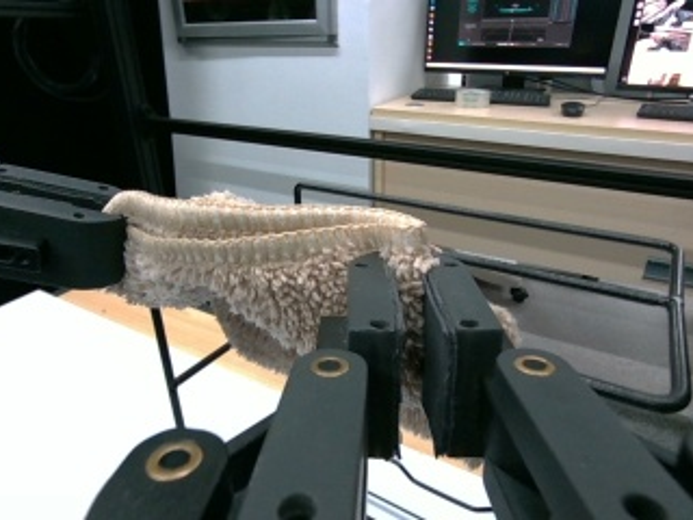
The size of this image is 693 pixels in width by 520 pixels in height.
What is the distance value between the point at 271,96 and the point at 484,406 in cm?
160.0

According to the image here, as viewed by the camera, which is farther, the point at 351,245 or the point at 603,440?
the point at 351,245

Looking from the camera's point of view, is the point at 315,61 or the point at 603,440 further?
the point at 315,61

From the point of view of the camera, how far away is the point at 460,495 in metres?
0.382

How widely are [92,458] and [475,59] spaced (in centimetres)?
160.3

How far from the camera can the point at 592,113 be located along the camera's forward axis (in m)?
1.277

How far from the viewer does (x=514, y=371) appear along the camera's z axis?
66 millimetres

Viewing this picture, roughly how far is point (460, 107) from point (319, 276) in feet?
4.611

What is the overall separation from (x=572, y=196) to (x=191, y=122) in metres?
1.102

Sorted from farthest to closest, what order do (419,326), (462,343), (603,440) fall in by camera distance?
(419,326) > (462,343) > (603,440)

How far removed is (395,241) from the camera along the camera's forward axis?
104mm

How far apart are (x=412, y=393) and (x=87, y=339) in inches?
23.84

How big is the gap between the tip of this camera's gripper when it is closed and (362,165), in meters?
1.416

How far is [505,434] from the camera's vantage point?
67 millimetres

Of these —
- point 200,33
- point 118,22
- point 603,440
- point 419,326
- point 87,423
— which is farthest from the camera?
point 200,33

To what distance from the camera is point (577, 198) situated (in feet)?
4.083

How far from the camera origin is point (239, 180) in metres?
1.767

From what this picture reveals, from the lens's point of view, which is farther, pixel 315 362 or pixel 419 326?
pixel 419 326

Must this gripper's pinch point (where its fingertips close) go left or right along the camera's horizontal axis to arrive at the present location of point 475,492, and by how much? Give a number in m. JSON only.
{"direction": "right", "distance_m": 0.094}

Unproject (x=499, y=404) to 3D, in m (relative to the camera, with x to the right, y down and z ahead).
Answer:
(0.022, 0.021, 0.067)

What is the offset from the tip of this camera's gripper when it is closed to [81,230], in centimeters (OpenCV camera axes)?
(-8.4, -1.4, 1.7)

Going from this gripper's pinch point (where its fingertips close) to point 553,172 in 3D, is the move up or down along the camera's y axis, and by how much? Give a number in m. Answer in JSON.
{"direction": "up", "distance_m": 0.182}

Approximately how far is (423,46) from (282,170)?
2.182 ft

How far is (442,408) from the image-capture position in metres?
0.078

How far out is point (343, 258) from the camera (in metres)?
0.108

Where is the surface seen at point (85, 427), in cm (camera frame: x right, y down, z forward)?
(-25.3, 16.3, 46.2)

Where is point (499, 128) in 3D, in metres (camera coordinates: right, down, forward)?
(0.402, -0.345, 1.223)
